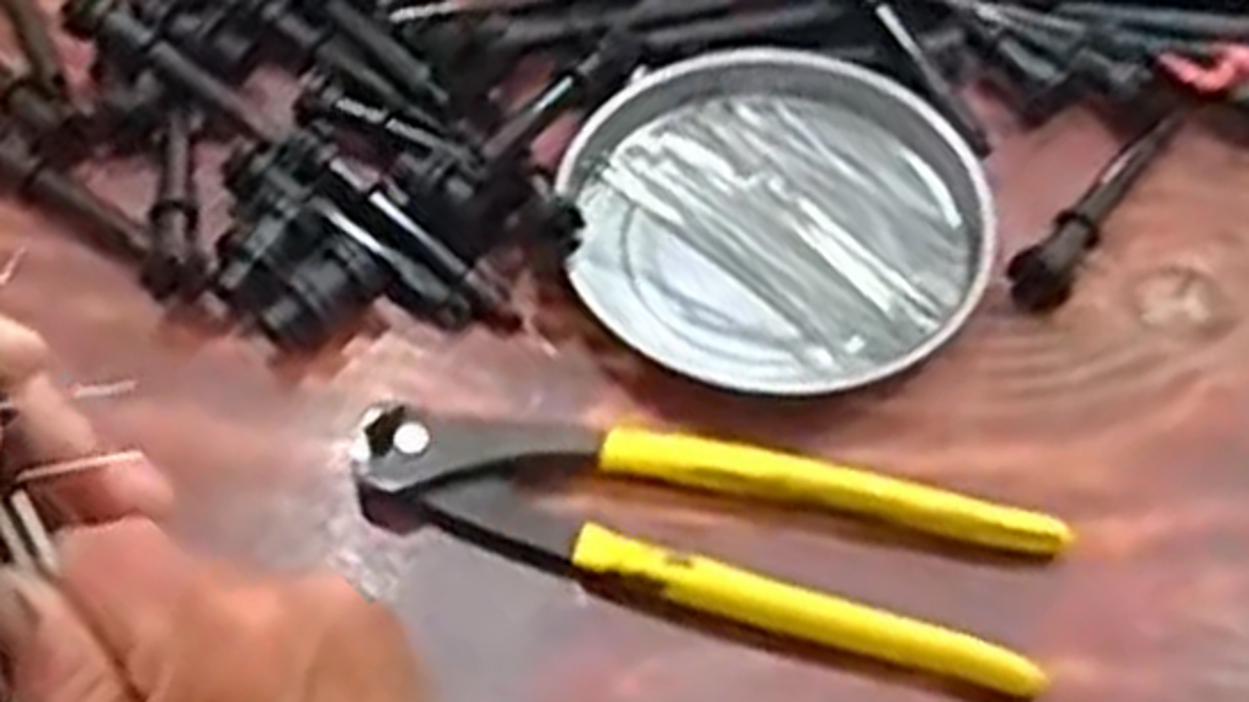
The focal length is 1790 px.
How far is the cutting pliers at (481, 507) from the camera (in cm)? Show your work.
Opposite edges: (358, 497), (1038, 665)
True size across the view ≈ 20.5 cm
Size in the image = √((1038 − 358)² + (665 − 497)²) = 700 px
Distance = focal length × true size / size in the image = 1790 × 20.5 / 700 = 52.4 cm
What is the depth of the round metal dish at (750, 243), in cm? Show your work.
Opposite edges: (556, 188), (992, 191)
True size across the view ≈ 14.1 cm
Size in the image = √((992 − 556)² + (191 − 188)²) = 436 px
Distance = focal length × true size / size in the image = 1790 × 14.1 / 436 = 57.9 cm
